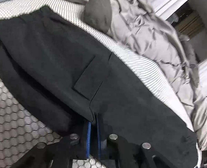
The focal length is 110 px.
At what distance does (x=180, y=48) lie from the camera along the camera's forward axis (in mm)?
542

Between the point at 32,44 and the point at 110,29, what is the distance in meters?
0.265

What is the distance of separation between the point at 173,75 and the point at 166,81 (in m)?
0.077

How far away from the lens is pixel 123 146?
0.069 meters

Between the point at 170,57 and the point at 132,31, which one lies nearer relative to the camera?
the point at 132,31

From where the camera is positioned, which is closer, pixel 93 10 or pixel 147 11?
pixel 93 10

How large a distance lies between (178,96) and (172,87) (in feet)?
0.260

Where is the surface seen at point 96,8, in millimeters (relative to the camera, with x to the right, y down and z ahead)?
(-17, -256, 294)

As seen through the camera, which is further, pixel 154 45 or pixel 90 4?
pixel 154 45

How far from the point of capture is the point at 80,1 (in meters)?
0.346

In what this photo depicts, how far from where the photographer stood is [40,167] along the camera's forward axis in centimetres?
4.2

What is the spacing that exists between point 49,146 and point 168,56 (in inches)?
25.57

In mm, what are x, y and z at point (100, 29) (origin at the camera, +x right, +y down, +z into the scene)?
(-8, -179, 317)

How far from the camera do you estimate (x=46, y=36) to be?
148 mm

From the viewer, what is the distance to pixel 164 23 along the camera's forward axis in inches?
20.81

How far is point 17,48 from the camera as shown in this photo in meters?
0.111

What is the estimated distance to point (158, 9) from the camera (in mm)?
1260
